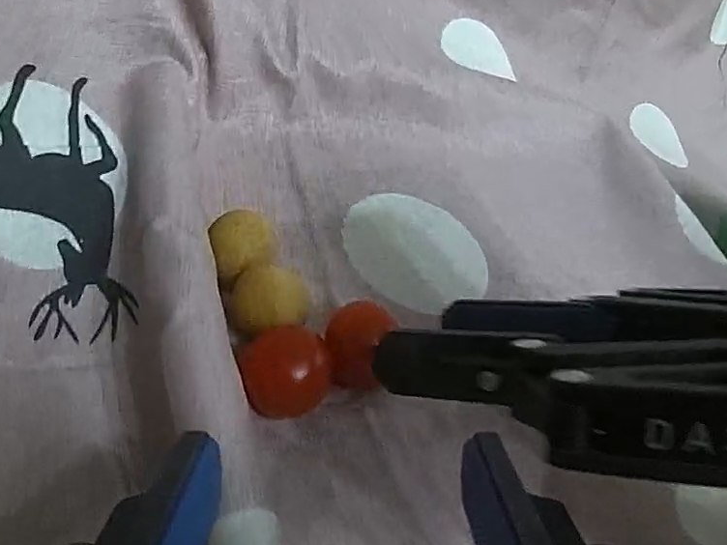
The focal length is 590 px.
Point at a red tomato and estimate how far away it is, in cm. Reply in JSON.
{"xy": [287, 369], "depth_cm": 17.5}
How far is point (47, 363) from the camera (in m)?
0.167
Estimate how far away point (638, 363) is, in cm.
11.9
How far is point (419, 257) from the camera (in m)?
0.256
